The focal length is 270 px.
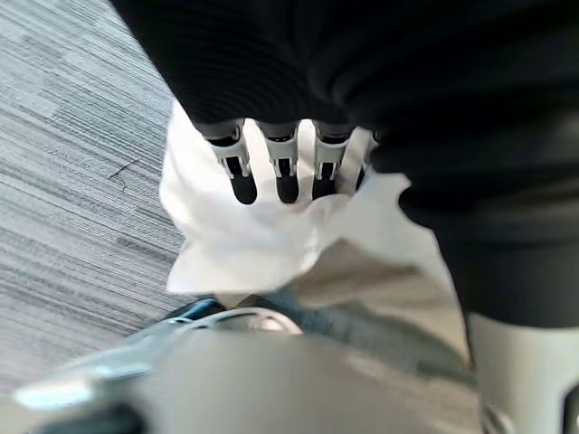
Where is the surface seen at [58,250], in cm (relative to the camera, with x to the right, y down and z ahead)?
(-40.2, 4.3, 46.2)

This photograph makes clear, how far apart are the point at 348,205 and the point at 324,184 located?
0.023 m

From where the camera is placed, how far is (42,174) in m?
0.463

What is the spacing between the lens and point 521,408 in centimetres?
6.9

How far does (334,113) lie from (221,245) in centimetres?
16.0

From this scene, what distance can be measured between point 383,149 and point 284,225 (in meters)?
0.146

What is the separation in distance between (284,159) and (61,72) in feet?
1.864

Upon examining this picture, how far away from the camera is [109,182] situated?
49.2 cm

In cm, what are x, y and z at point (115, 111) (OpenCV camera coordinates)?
(-33.1, -20.7, 50.0)

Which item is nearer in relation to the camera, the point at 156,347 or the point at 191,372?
the point at 191,372

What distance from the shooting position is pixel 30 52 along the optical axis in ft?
1.520

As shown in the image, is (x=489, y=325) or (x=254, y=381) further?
(x=254, y=381)

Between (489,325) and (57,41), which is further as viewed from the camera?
(57,41)

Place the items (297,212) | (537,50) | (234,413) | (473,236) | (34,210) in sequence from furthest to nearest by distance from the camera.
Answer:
1. (34,210)
2. (297,212)
3. (234,413)
4. (473,236)
5. (537,50)

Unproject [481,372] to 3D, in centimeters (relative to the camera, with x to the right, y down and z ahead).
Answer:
(5.2, 4.1, 7.7)

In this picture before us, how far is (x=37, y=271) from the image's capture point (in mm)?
449

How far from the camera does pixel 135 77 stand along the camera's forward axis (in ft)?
1.692

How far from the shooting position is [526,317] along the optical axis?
62 millimetres

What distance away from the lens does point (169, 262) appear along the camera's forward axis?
0.511 m

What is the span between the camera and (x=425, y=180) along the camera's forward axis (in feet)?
0.204

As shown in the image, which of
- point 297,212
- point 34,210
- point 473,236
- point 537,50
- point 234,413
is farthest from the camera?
point 34,210

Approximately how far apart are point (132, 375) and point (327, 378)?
5.00 inches

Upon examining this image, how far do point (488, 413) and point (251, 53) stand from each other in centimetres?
11.3
